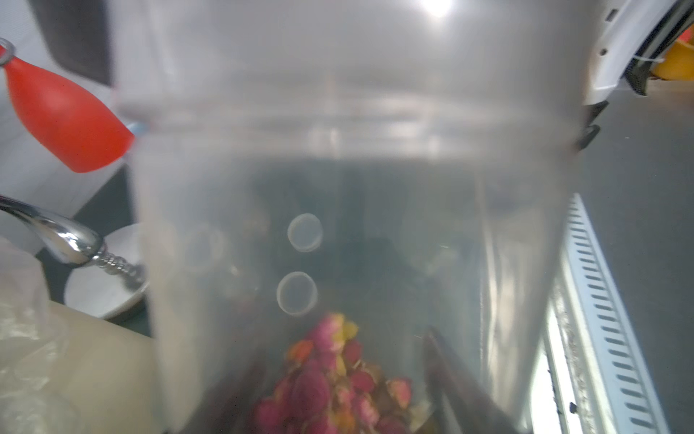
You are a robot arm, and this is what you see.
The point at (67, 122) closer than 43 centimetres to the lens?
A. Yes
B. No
A. Yes
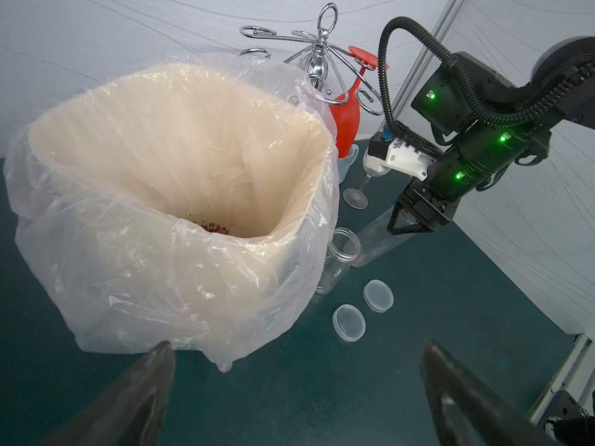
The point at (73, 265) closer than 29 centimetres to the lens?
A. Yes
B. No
A. Yes
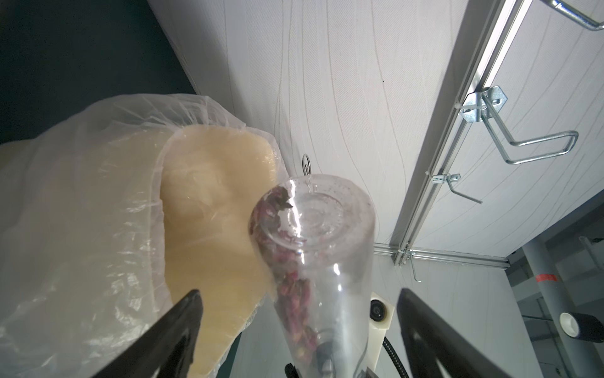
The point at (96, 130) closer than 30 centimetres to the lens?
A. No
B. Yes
B. Yes
